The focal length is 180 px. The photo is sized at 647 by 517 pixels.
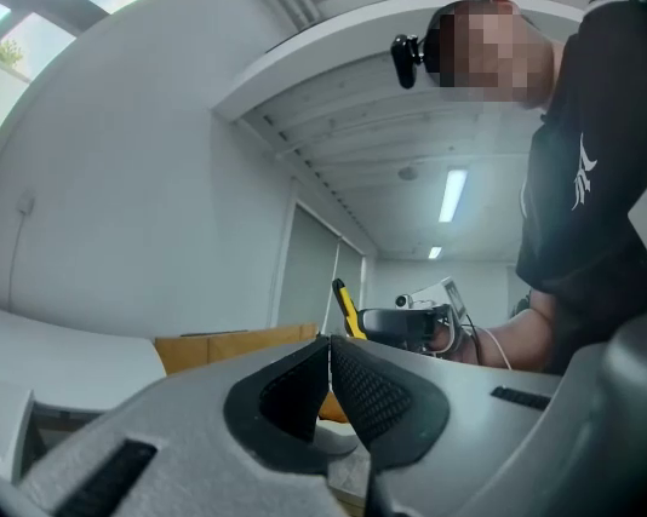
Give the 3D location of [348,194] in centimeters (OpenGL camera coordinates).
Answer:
(37.6, 96.2, -262.4)

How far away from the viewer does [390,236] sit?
3.868 metres

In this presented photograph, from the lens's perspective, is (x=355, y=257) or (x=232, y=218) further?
(x=355, y=257)

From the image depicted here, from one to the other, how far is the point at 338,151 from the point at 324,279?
2063 millimetres

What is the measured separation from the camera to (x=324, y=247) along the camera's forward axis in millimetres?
3137

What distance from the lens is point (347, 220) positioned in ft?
10.473

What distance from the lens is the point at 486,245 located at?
330.2 centimetres

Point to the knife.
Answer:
(348,310)

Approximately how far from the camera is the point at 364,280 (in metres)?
4.625

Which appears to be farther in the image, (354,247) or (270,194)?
(354,247)

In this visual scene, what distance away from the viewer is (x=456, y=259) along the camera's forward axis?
4.213 meters

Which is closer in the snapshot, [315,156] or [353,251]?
[315,156]

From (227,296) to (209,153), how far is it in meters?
1.174

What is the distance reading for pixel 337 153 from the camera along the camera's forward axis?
1854 mm

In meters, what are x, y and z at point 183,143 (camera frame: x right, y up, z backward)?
(-0.995, 0.812, -0.957)

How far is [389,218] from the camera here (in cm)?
310.7

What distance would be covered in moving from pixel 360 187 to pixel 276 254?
58.50 inches

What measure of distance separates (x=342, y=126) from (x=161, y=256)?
71.98 inches
